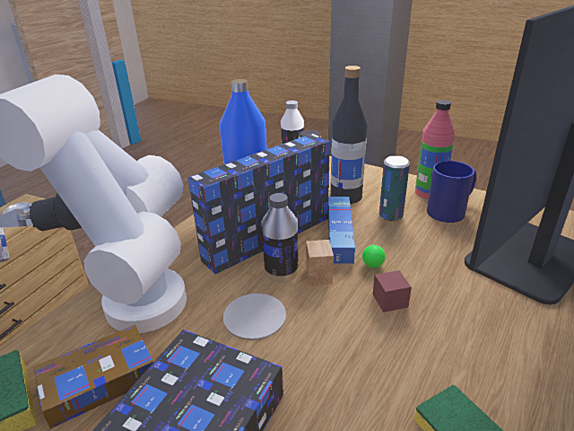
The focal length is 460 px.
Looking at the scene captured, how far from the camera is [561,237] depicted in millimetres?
915

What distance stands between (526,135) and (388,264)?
14.20 inches

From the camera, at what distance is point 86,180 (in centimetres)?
65.2

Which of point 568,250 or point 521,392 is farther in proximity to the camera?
point 568,250

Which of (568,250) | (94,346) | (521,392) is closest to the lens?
(521,392)

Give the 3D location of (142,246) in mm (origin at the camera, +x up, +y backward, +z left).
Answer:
(-47, -693, 219)

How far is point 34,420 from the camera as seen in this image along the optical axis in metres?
0.600

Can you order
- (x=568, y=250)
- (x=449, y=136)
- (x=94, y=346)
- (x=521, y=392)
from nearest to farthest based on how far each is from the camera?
(x=521, y=392) → (x=94, y=346) → (x=568, y=250) → (x=449, y=136)

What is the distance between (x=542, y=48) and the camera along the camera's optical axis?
20.44 inches

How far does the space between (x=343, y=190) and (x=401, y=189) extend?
143mm

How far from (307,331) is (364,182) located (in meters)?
0.524

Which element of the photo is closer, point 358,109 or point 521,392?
point 521,392

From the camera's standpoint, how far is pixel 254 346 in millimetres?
709

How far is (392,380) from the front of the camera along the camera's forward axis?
2.131ft

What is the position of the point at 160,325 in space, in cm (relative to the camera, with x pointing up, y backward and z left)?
(-17.7, -73.9, 20.4)

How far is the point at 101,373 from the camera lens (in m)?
0.627

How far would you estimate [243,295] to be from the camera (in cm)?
80.1

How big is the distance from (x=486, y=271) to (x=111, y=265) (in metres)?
0.639

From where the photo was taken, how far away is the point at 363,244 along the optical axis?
928 mm

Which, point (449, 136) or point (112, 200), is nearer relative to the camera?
point (112, 200)

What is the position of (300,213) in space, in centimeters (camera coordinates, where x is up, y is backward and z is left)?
(0.5, -94.5, -2.9)

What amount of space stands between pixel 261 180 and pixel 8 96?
0.407m

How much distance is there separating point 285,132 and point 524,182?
2.210 ft
